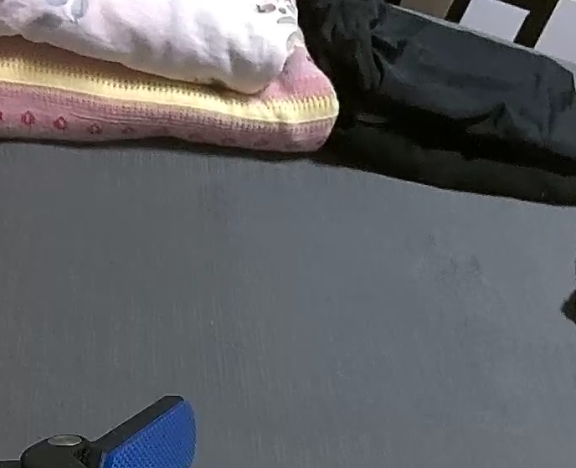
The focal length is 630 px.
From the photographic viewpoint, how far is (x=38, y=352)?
0.20 metres

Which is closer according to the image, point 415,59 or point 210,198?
point 210,198

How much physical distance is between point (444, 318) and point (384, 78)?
123mm

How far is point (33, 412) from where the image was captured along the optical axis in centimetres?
18.8

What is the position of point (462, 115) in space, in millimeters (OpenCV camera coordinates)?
(92, -64, 319)

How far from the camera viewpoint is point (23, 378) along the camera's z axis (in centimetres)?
19.5

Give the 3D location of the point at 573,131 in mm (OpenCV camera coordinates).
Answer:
(180, -67, 364)

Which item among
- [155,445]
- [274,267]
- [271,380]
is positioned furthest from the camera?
[274,267]

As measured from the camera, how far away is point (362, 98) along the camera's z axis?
0.30 metres

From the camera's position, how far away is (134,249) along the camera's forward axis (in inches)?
9.88

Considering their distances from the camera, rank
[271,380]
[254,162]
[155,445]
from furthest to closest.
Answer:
1. [254,162]
2. [271,380]
3. [155,445]

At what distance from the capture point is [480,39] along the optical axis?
1.350 ft

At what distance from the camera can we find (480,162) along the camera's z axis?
34.3cm

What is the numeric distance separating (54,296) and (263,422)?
0.09 metres

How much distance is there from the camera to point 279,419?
8.36 inches

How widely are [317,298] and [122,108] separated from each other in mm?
124

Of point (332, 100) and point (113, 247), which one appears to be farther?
point (332, 100)

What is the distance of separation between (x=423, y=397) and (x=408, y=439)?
22 millimetres

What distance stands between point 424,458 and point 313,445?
0.04 metres

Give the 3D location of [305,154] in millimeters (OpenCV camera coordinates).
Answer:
(9, -42, 330)

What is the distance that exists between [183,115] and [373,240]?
10.8 centimetres

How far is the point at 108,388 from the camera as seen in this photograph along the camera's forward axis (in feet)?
0.67
